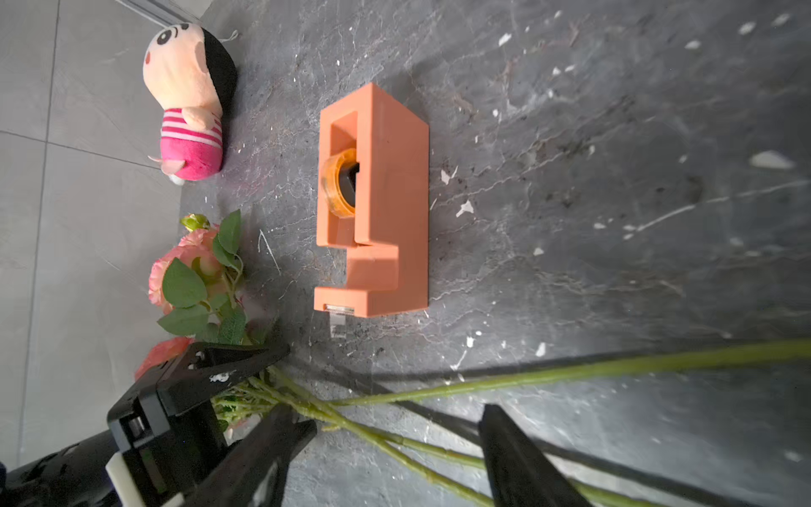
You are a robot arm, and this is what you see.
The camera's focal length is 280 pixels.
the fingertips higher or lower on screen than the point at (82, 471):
higher
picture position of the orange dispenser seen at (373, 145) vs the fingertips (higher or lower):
higher
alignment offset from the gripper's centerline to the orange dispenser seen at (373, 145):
left: 1.1cm, up: 7.0cm
